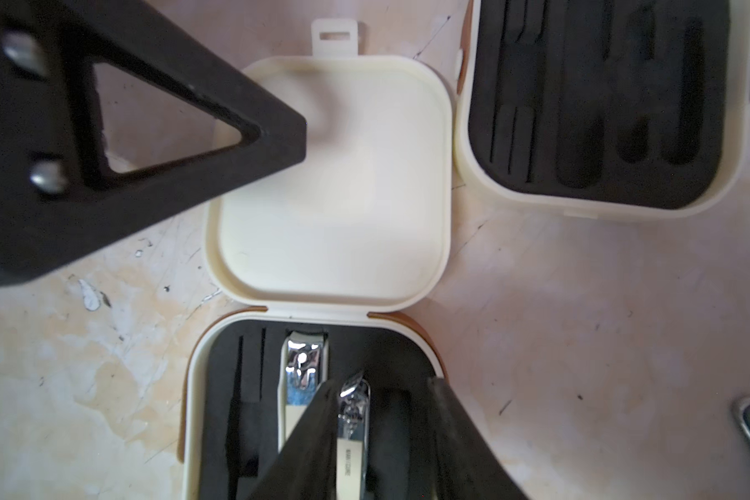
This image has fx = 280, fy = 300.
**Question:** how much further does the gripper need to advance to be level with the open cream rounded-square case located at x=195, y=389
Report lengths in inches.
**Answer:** 0.8 inches from the fingertips.

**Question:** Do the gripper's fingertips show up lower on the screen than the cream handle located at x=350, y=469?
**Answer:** No.

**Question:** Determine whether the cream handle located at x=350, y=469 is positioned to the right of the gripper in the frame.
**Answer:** No

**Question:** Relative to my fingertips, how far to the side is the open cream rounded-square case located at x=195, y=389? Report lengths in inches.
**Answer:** Around 3.1 inches left.

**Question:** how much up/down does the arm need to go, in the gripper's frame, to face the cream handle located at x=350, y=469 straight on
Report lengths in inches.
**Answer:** Roughly 1.5 inches down.

